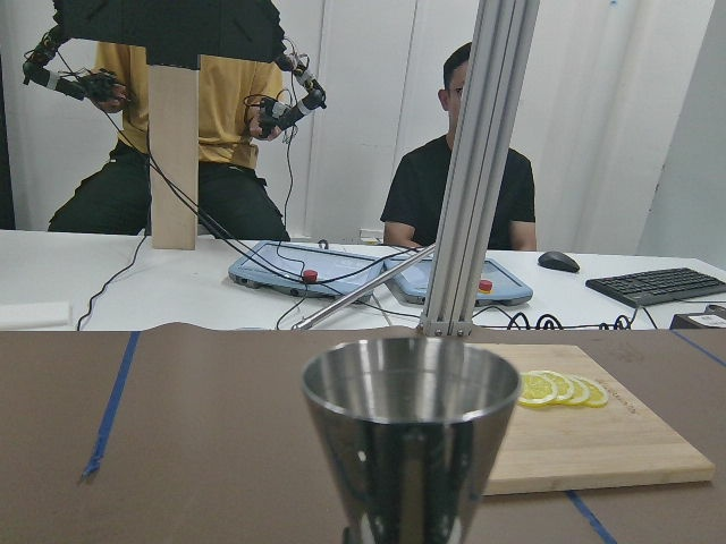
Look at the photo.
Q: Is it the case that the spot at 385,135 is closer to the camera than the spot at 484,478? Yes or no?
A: No.
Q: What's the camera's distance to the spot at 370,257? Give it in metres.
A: 1.23 m.
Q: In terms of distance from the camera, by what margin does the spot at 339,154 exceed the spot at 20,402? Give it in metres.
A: 2.05 m.
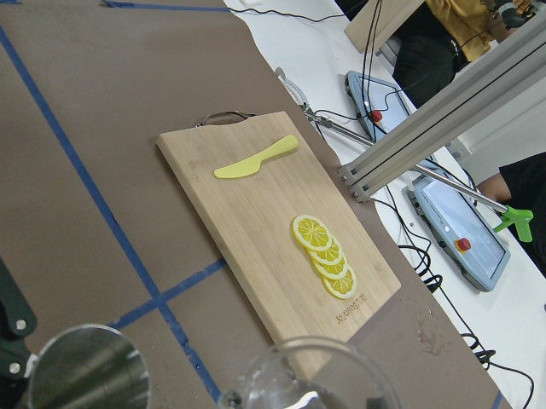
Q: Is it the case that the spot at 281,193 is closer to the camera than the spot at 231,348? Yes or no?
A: No.
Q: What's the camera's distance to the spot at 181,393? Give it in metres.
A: 0.36 m.
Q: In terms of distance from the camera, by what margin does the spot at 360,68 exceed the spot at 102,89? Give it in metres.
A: 0.68 m.
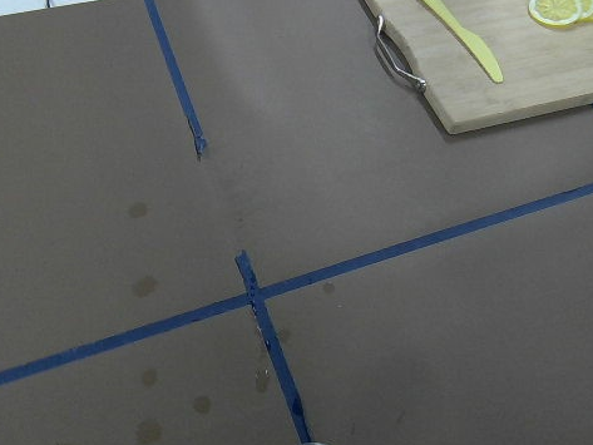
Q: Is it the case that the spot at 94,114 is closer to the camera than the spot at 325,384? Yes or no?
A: No.
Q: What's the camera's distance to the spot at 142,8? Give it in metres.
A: 0.64 m.
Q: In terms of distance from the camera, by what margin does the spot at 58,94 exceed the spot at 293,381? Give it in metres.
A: 0.15 m.
